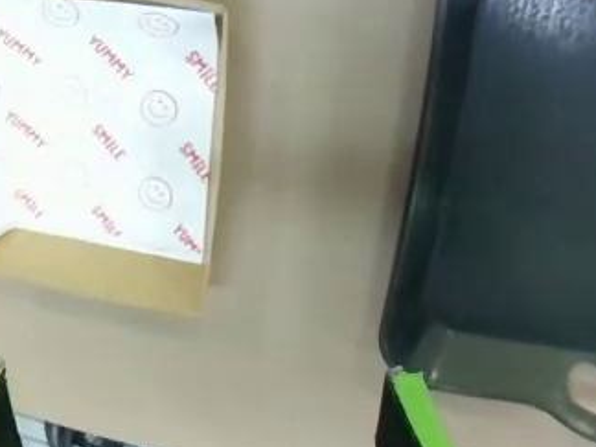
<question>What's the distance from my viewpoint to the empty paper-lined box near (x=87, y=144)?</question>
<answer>About 314 mm</answer>
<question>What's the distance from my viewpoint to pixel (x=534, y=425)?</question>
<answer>About 344 mm</answer>
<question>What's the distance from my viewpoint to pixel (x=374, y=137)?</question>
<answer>About 294 mm</answer>
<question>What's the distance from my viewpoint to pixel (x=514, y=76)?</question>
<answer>About 270 mm</answer>
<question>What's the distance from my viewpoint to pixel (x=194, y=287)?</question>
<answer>About 320 mm</answer>
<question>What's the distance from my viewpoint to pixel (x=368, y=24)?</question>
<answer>About 275 mm</answer>
